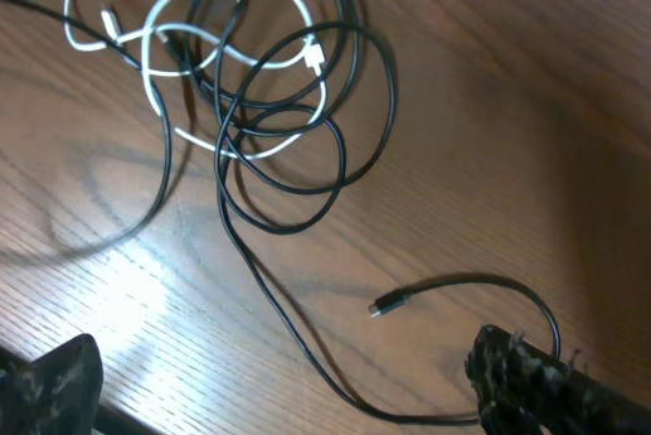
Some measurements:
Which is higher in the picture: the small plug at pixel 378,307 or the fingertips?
the small plug at pixel 378,307
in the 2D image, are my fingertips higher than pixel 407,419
yes
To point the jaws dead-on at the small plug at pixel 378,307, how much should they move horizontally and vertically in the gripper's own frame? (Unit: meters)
right: 0.080 m, down: 0.122 m
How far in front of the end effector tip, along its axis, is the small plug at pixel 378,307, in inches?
7.7 in
